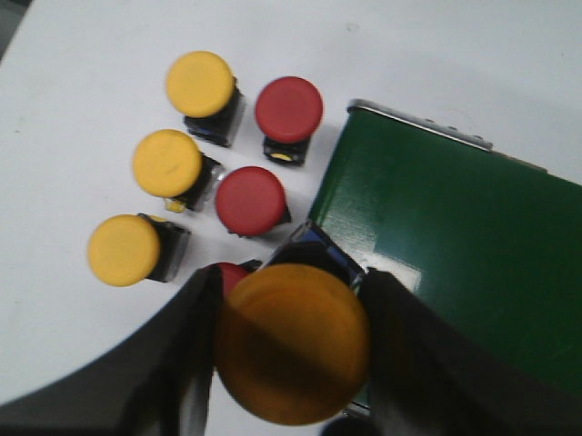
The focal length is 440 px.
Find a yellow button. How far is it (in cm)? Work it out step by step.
Location: (291, 341)
Endpoints: (215, 345), (368, 345)
Apparent size = 368 - 215 = 153 px
True size ≈ 3.7 cm
Distance from the camera = focal length · true size / apparent size = 440 · 3.7 / 153 = 10.6 cm
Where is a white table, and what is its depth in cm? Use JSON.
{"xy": [91, 91], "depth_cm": 32.8}
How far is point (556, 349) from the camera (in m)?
0.23
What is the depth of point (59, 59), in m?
0.33
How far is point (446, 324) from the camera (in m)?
0.09
